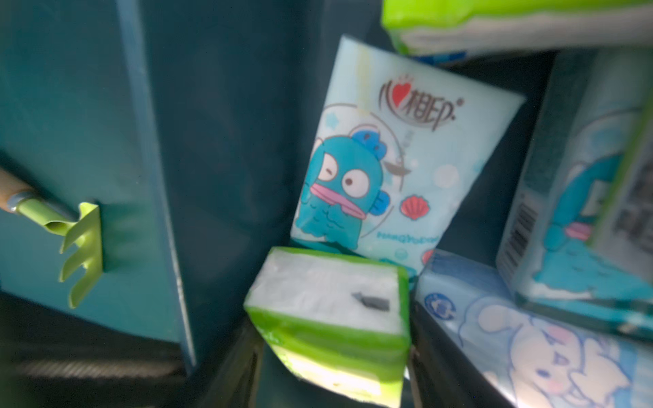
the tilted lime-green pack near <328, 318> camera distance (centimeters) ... 7
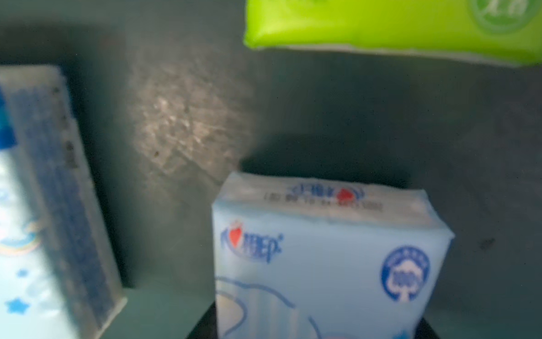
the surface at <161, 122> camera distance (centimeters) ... 9
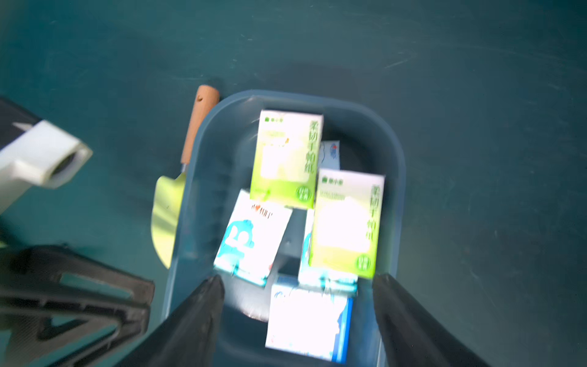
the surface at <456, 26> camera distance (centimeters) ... 22
